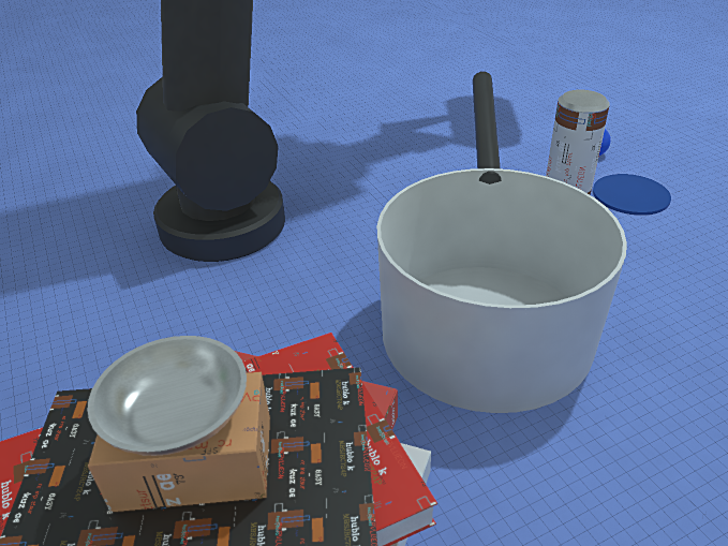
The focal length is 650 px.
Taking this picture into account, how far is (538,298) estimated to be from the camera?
631 millimetres

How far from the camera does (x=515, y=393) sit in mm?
510

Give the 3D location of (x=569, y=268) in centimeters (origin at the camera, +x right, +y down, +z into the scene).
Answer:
(19.5, -0.4, 61.5)

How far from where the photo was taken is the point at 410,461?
39.7cm

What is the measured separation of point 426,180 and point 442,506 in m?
0.285

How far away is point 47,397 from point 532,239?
45.9 centimetres

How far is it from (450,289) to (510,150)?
0.318m

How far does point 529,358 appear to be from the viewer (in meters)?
0.486

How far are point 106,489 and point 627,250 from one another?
0.562 m

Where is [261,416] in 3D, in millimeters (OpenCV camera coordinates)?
(-58, 81, 370)

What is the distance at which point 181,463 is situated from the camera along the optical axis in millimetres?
342

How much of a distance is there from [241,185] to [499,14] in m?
0.912

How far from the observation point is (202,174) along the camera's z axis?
640mm

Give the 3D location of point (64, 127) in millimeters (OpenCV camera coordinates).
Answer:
(-438, -214, 978)

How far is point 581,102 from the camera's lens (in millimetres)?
677

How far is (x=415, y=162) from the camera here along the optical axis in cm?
86.4

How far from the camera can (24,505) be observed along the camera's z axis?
36.8cm

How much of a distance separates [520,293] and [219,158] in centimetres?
32.2
